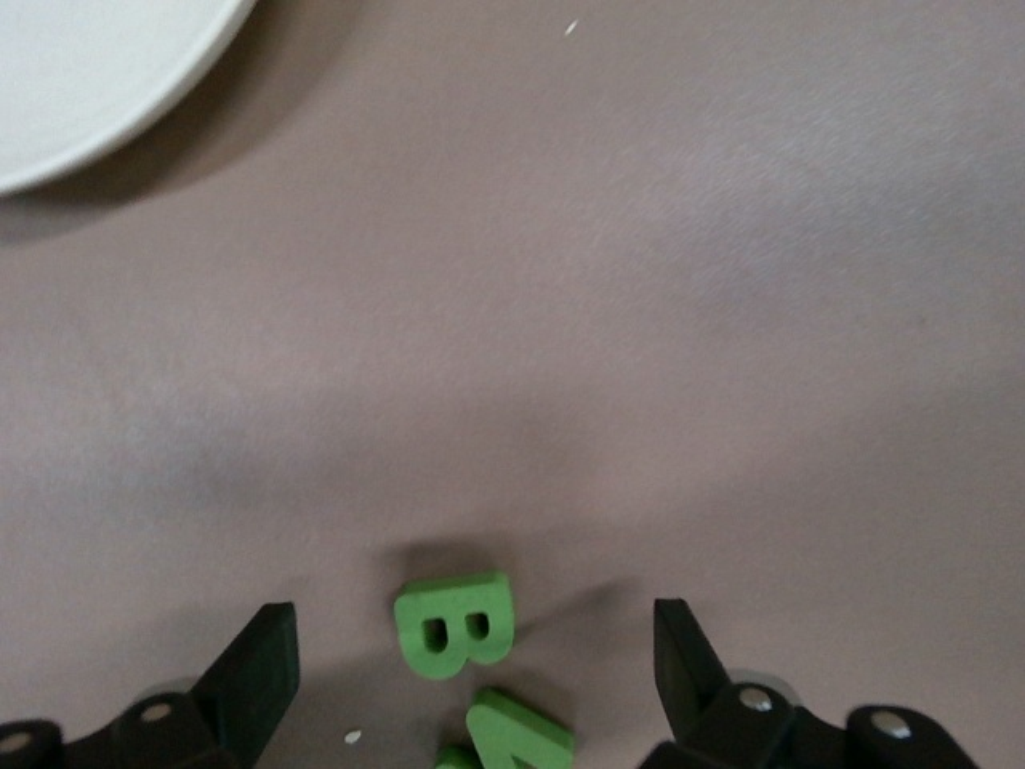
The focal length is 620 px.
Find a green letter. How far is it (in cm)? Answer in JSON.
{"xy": [454, 620], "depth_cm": 16.5}
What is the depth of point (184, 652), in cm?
17.9
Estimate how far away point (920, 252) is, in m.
0.16
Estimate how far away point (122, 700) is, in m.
0.18
